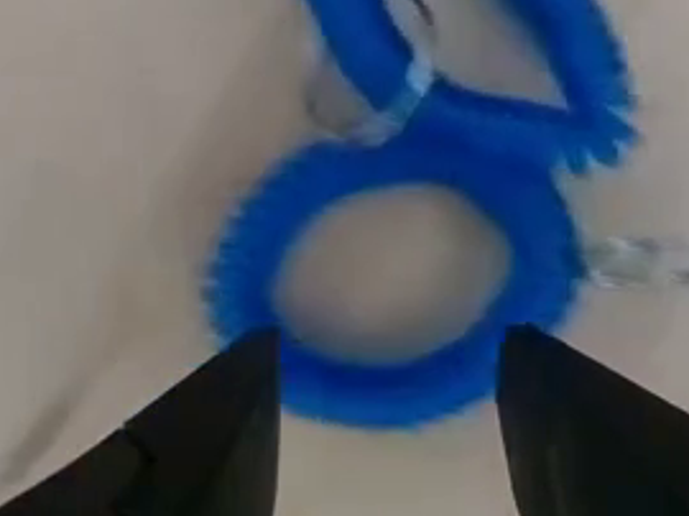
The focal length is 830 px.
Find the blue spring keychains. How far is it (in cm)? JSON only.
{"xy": [409, 272], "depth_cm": 13.5}
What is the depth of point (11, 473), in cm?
13.9
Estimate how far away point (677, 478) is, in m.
0.064
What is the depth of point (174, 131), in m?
0.131
